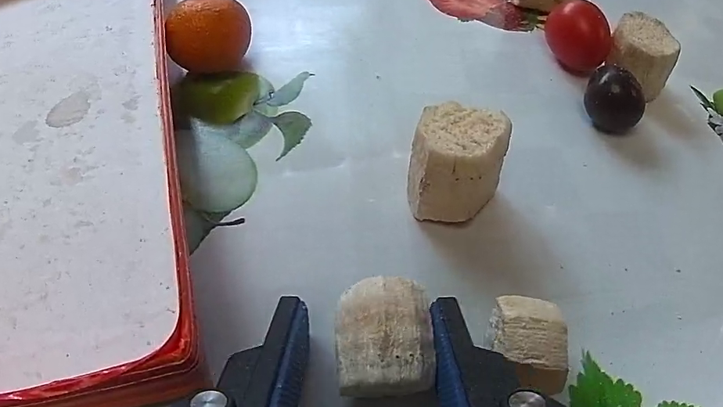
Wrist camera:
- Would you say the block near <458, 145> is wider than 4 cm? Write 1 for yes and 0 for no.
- 0
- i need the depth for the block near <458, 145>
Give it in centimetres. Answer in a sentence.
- The depth of the block near <458, 145> is 13.3 cm.
